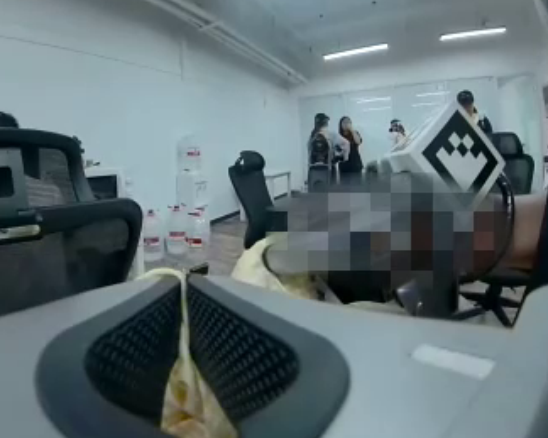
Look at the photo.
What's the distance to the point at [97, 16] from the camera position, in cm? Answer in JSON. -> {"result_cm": 159}
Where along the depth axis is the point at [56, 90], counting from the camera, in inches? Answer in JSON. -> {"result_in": 58}
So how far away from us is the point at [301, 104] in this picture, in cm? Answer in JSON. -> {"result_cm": 618}
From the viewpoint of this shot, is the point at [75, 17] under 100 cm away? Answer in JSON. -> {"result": false}
